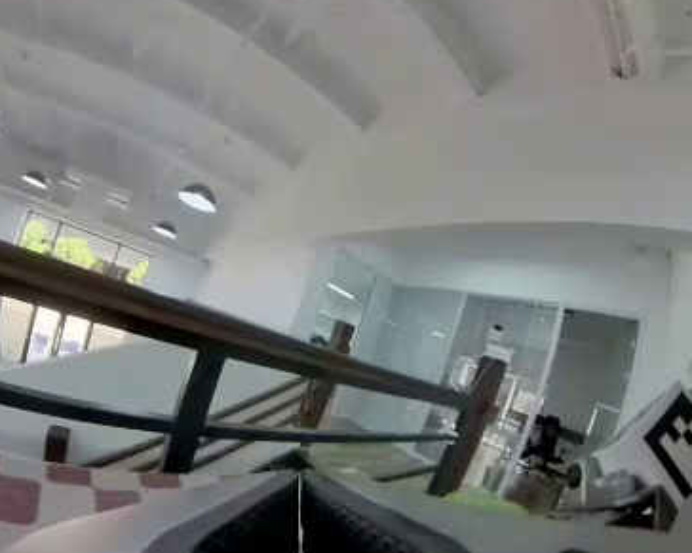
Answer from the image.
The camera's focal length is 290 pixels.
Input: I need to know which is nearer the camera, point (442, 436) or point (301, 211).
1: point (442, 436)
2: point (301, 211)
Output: 1
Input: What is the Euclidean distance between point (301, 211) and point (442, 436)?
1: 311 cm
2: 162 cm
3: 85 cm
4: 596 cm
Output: 1
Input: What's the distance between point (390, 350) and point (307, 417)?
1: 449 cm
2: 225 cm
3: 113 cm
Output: 2
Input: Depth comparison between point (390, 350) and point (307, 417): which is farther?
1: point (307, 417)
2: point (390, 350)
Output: 2
